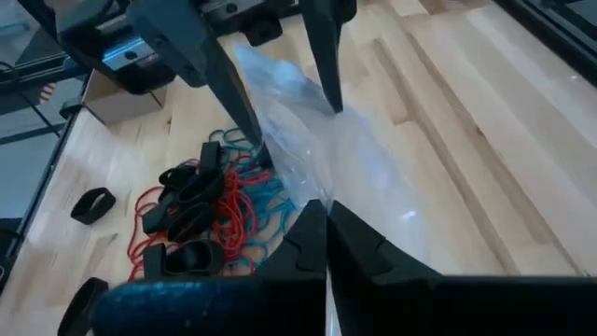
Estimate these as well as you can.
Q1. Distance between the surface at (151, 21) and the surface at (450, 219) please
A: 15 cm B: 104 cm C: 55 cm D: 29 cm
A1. D

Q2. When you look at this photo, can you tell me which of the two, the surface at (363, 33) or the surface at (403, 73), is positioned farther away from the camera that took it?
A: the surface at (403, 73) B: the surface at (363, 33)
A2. B

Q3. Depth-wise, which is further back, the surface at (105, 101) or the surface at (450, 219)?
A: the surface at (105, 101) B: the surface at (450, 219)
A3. A

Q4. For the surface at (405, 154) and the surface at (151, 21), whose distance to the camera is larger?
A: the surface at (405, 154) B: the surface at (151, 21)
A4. A

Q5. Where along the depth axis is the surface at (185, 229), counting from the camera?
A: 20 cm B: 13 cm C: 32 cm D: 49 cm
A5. C

